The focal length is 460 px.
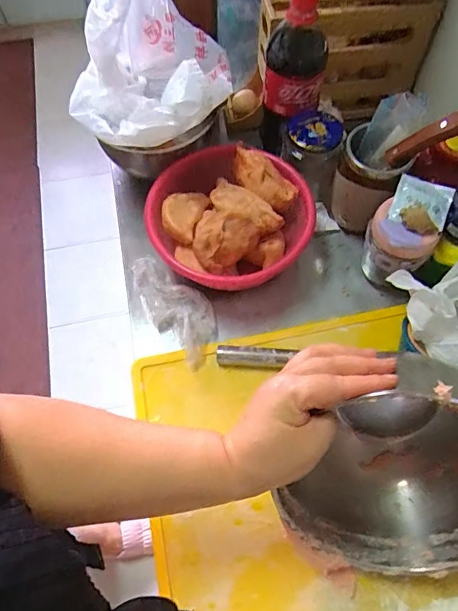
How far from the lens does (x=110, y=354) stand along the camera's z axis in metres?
1.516

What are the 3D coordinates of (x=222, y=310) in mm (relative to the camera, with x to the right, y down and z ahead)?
(-8, 6, 628)

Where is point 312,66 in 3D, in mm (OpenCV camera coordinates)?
(107, -307, 596)

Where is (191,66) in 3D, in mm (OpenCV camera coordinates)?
(-44, -278, 540)

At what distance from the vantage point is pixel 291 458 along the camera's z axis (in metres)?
0.347

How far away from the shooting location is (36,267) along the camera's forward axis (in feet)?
5.432

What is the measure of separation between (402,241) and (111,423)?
380mm

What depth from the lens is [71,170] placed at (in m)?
1.808

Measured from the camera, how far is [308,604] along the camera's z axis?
1.567ft

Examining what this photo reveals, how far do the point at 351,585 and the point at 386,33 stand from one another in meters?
0.730

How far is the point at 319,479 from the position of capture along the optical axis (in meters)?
0.527

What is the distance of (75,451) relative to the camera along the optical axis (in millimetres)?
336

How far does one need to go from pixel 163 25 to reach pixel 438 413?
0.585 metres

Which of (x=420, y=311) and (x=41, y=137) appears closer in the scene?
(x=420, y=311)

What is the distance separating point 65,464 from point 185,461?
0.088 m

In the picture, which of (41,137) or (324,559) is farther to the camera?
(41,137)

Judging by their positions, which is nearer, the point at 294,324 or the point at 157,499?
the point at 157,499

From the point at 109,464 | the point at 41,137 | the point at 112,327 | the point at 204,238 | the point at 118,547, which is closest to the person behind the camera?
the point at 109,464

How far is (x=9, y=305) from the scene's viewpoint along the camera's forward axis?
1598 millimetres

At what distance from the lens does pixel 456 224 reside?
1.833 ft

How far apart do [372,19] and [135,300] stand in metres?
0.522

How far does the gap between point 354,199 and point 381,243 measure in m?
0.121

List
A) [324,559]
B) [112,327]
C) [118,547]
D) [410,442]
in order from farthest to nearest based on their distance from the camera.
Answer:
1. [112,327]
2. [118,547]
3. [410,442]
4. [324,559]
